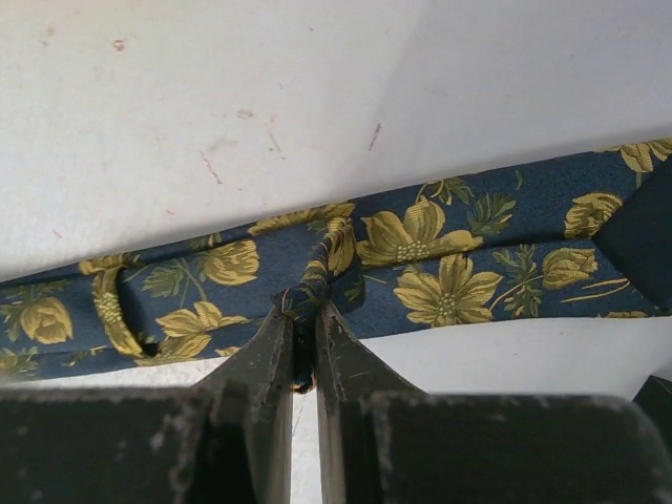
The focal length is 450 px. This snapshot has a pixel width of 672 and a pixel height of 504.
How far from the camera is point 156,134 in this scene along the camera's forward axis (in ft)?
0.591

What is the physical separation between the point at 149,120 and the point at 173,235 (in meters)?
0.049

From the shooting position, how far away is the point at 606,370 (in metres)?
0.210

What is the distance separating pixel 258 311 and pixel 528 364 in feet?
0.408

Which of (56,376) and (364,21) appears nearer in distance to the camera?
(364,21)

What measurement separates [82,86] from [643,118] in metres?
0.216

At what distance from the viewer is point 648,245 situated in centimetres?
18.3

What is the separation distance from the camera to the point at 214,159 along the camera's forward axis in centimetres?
18.3

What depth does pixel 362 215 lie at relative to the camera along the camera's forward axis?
0.607 feet

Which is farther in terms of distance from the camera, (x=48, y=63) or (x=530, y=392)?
(x=530, y=392)

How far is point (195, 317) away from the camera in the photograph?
19.3 cm

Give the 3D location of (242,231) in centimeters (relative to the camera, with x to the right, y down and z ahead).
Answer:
(-4.0, -0.9, 18.9)

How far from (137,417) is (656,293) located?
0.689ft

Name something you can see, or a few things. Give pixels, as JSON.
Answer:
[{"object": "tie", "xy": [403, 243]}]

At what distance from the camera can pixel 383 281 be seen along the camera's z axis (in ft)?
0.621

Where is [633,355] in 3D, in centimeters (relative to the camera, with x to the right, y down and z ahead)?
(13.1, 4.6, 20.7)

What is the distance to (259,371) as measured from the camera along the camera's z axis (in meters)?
0.086

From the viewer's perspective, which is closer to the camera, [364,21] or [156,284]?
[364,21]
